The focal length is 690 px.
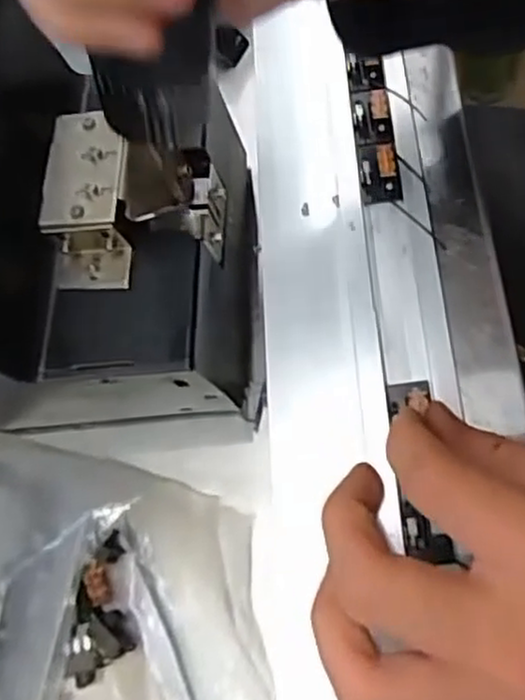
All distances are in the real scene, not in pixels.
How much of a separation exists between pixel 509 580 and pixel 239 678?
12.6 cm

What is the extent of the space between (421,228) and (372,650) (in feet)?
0.51

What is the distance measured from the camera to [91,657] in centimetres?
30.8

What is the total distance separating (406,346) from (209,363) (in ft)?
0.28

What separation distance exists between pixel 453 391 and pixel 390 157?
0.343 ft

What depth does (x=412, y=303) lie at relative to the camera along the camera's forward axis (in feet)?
0.96

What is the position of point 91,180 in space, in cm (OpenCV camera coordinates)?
(-5.9, -6.0, 24.5)

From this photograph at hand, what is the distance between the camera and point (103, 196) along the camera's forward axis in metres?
0.24

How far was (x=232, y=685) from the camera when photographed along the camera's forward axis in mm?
293

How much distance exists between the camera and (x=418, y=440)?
0.23 metres

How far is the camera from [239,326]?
1.052 ft

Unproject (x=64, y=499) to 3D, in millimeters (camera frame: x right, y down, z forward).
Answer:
(-79, 56, 330)

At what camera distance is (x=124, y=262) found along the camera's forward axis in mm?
259

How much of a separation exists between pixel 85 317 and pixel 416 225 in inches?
5.47

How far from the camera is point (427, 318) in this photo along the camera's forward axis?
0.950 feet

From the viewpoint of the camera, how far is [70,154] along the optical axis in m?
0.25

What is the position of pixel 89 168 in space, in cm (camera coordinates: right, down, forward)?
(-6.0, -6.5, 24.7)
